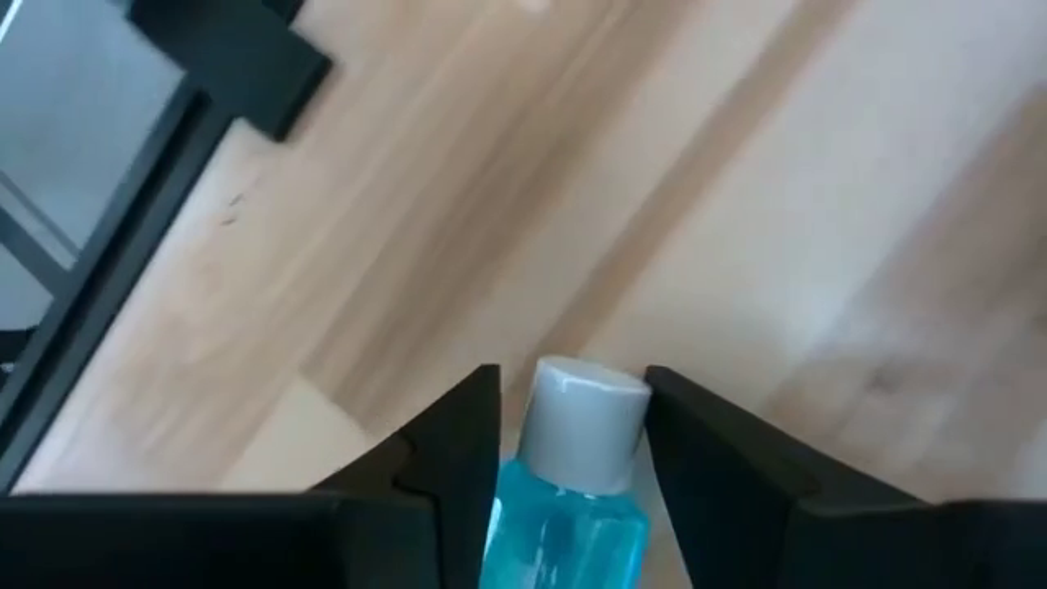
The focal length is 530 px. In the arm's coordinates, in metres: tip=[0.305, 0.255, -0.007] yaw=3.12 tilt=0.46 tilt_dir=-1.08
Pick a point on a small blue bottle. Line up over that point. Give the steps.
Small blue bottle: at (571, 493)
Where the gripper would land: (575, 385)
Error right in the picture ≈ 0.001 m
Error up in the picture ≈ -0.018 m
Picture right, in the arm's axes = (cos(yaw), sin(yaw)) = (cos(3.12), sin(3.12)) = (-1.000, 0.022)
Picture up, in the arm's axes = (-sin(yaw), cos(yaw)) = (-0.022, -1.000)
Move = error right * picture right + error up * picture up = 0.001 * (-1.000, 0.022) + (-0.018) * (-0.022, -1.000) = (-0.001, 0.018) m
Goal = tip + move = (0.305, 0.255) + (-0.001, 0.018) = (0.304, 0.273) m
Length of the move = sqrt((-0.001)^2 + 0.018^2) = 0.018 m
Lined up before the move (within 0.02 m)? 0.018 < 0.02, so yes
